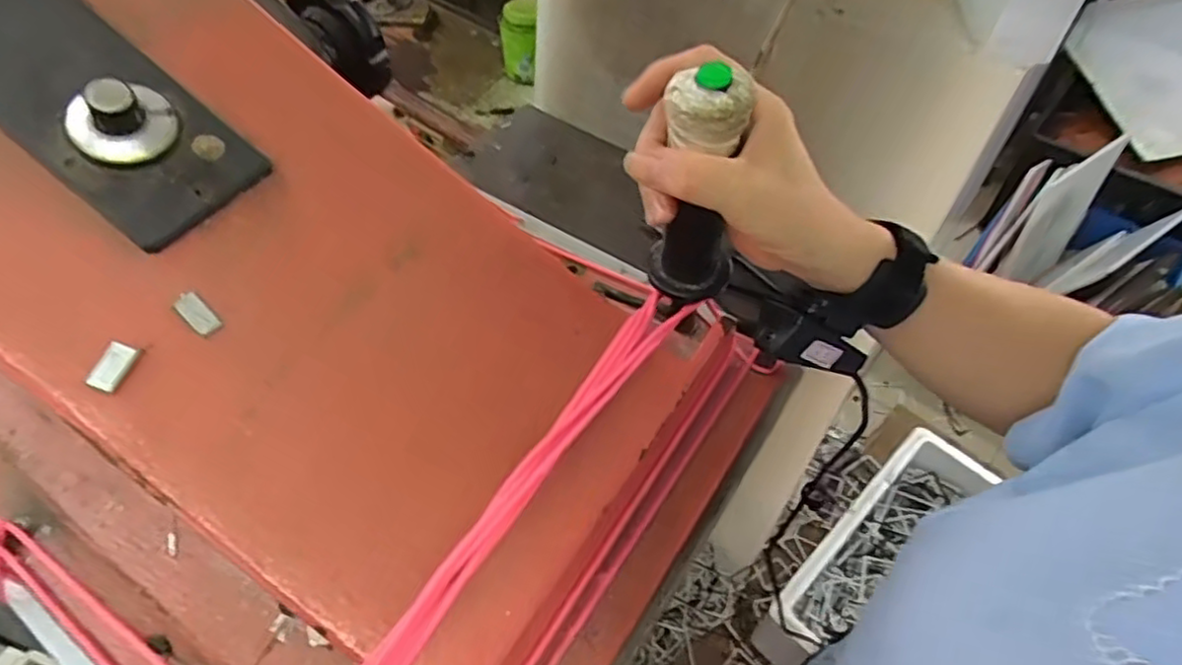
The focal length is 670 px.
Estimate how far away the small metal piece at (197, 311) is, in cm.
29.5
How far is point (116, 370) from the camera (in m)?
0.27
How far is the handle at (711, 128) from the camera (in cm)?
35.1
